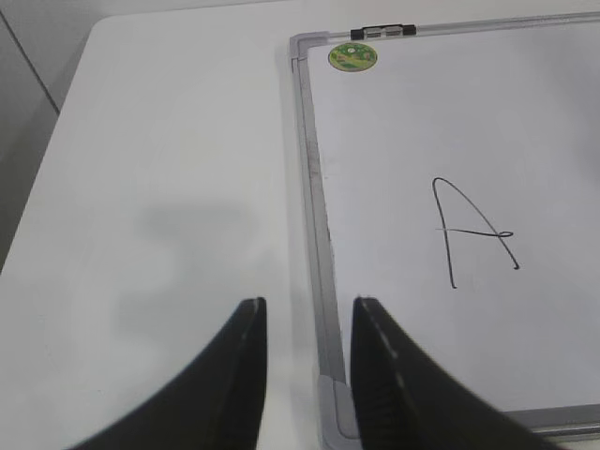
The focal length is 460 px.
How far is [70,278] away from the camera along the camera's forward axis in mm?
378

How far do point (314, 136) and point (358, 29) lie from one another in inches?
8.31

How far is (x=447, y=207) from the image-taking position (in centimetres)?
39.8

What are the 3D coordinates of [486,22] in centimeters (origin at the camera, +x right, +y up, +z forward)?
(23.4, 23.6, 58.5)

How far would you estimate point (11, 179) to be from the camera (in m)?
0.761

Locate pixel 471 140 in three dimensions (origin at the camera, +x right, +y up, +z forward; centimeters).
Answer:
(16.6, 6.8, 45.1)

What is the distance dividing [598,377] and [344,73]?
0.382m

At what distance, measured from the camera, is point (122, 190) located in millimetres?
438

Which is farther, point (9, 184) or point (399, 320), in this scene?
point (9, 184)

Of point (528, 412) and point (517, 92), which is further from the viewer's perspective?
point (517, 92)

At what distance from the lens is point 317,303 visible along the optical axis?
347 millimetres

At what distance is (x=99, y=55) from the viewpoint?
0.587 meters

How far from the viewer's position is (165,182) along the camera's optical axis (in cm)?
44.2

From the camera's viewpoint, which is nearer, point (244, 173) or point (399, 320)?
point (399, 320)

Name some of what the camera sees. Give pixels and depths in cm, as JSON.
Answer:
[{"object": "white table", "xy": [159, 187], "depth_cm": 43.8}]

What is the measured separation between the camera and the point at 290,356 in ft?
1.070

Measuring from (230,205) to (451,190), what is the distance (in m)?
0.198

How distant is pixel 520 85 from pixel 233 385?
1.696 ft
